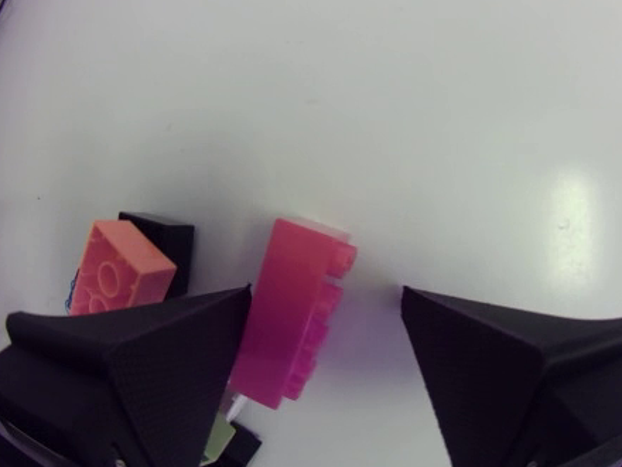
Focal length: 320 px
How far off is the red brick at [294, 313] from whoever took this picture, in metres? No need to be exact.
0.10 m

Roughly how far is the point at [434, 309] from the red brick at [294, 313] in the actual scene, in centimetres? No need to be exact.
4 cm

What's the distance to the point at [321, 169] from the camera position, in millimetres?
122 mm

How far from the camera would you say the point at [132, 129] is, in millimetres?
149 mm

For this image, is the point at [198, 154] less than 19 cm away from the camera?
Yes

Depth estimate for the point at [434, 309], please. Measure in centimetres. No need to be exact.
9 cm

